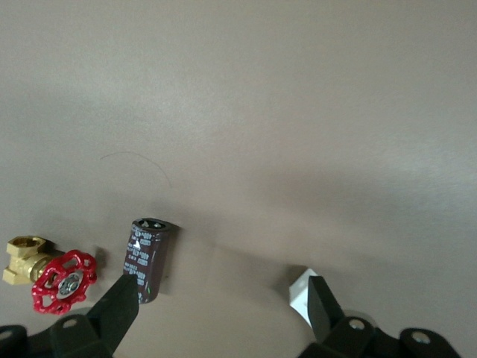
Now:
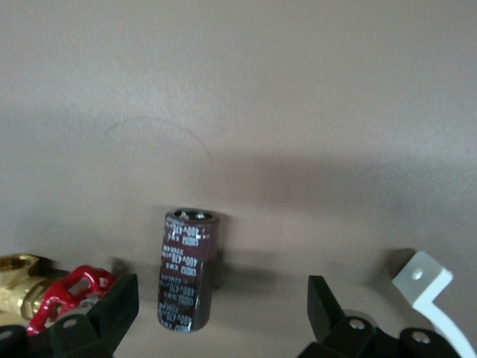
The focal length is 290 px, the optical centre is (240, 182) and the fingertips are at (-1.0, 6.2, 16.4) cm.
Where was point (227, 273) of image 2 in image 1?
[175, 267]
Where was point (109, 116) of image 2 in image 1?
[104, 148]
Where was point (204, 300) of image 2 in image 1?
[153, 283]
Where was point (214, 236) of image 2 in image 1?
[164, 240]
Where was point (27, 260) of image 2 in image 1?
[38, 241]
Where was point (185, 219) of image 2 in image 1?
[145, 227]
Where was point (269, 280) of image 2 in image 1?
[203, 276]
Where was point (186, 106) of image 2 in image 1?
[158, 148]
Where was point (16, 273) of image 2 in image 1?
[29, 249]
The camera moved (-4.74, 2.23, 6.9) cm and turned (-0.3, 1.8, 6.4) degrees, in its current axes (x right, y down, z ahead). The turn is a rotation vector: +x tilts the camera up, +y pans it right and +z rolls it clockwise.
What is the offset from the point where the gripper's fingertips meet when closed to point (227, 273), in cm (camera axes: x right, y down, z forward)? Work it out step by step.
In image 1: (175, 267)
Lens distortion: small
Corrected for the turn = (175, 267) rotated by (0.3, -1.8, -6.4) degrees = (175, 273)
Shift in x = 175 − 227 = -52 px
Pixels from centre = 175 − 240 = -65 px
Depth = (focal length × move right − pixels from centre × move ahead) ÷ shift = (290 × (-4.74) − (-65) × 6.9) ÷ (-52) = (-1374.6 − (-448.5)) ÷ (-52) = -926.1 ÷ (-52) = 17.8 cm
Right of the camera = (x − centre x) × depth ÷ focal length = (227 − 240) × 17.8 ÷ 290 = -0.8 cm
Down from the camera = (y − centre y) × depth ÷ focal length = (273 − 182) × 17.8 ÷ 290 = 5.6 cm
Offset = (right, down, depth) − fingertips = (-0.8, 5.6, 17.8) − (-1.0, 6.2, 16.4) = (0.2, -0.6, 1.4) cm
Would closing now pinch that exact spot? maybe
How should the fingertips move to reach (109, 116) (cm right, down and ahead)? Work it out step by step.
In image 1: (104, 148)
Lens distortion: small
Corrected for the turn = (104, 148) rotated by (0.3, -1.8, -6.4) degrees = (90, 162)
Shift in y = 162 − 116 = 46 px
Pixels from centre = 162 − 182 = -20 px
Depth = (focal length × move down − pixels from centre × move ahead) ÷ shift = (290 × 2.23 − (-20) × 6.9) ÷ 46 = (646.7 − (-138)) ÷ 46 = 784.7 ÷ 46 = 17.1 cm
Right of the camera = (x − centre x) × depth ÷ focal length = (109 − 240) × 17.1 ÷ 290 = -7.7 cm
Down from the camera = (y − centre y) × depth ÷ focal length = (116 − 182) × 17.1 ÷ 290 = -3.9 cm
Offset = (right, down, depth) − fingertips = (-7.7, -3.9, 17.1) − (-1.0, 6.2, 16.4) = (-6.7, -10.1, 0.7) cm
Would closing now pinch that exact spot? no
